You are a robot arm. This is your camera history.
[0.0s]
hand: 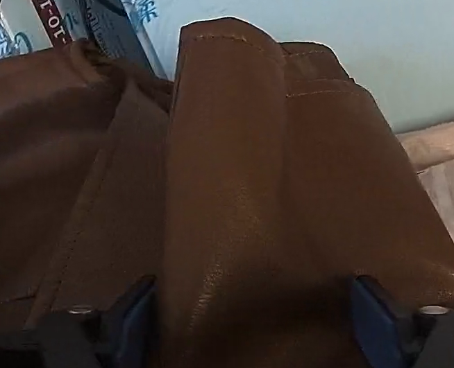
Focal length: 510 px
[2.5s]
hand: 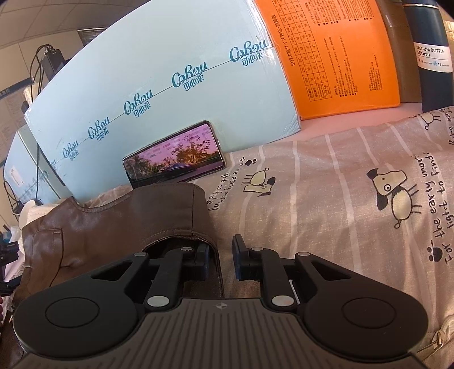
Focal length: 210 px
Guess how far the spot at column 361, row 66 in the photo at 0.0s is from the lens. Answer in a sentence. Its depth is about 23.4 cm.
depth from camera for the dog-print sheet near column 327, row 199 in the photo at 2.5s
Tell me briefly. About 15.2 cm.
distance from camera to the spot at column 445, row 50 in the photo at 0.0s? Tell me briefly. Approximately 22.5 cm.
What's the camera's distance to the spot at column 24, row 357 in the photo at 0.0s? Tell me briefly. 7.9 cm, roughly.
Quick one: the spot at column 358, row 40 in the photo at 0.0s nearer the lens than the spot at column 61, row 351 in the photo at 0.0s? No
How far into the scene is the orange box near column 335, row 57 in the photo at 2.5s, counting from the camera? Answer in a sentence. The camera is 23.8 cm from the orange box near column 335, row 57 in the photo at 2.5s.
